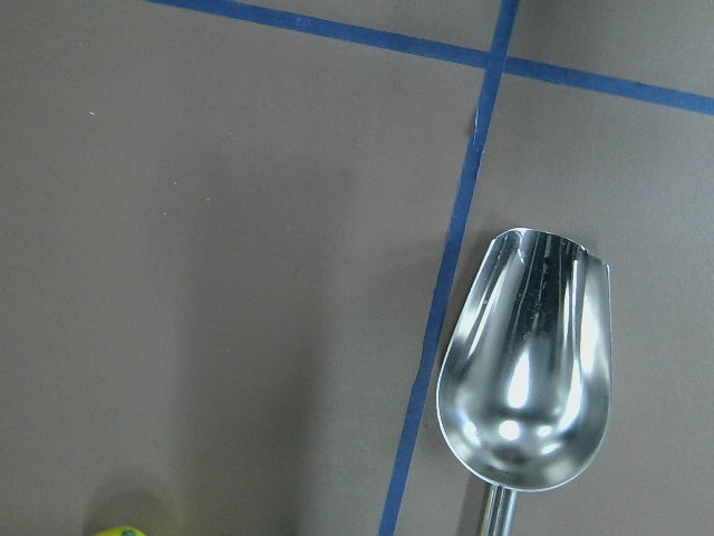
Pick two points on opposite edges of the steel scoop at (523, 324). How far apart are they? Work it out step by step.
True size ~ 15.3 cm
Edge pixels: (523, 229), (523, 490)
Size in pixels = 490 - 229 = 261 px
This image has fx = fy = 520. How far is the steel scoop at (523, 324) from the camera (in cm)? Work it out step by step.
Distance from the camera = focal length * true size / size in pixels = 520 * 15.3 / 261 = 30.5 cm
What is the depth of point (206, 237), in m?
0.330
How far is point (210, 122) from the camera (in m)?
0.324
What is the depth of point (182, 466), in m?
0.344
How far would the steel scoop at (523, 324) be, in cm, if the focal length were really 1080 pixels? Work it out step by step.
Distance from the camera = focal length * true size / size in pixels = 1080 * 15.3 / 261 = 63.3 cm
